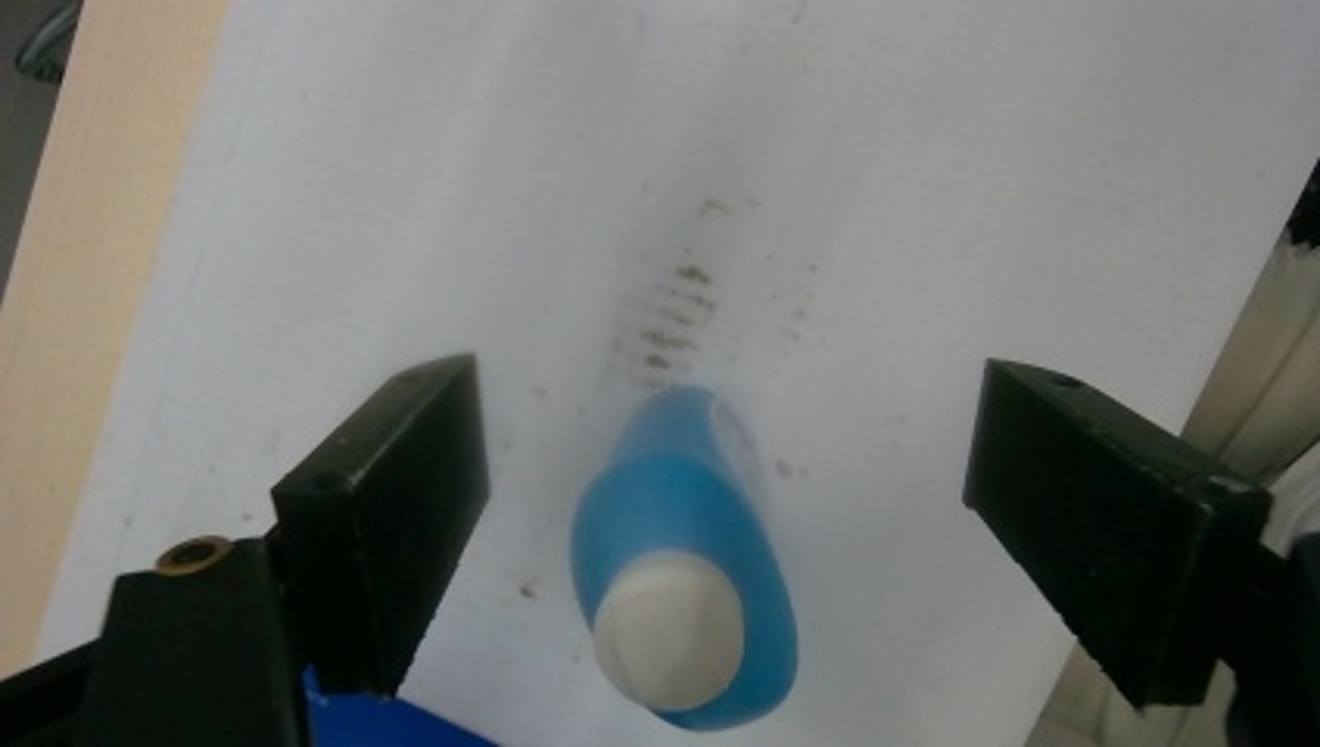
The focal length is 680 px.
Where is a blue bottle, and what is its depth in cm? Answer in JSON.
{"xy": [677, 571], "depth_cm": 14.6}
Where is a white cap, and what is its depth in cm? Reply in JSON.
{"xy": [667, 627], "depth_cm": 13.9}
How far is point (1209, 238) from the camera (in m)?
0.302
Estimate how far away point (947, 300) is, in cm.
31.4
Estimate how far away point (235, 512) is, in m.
0.352
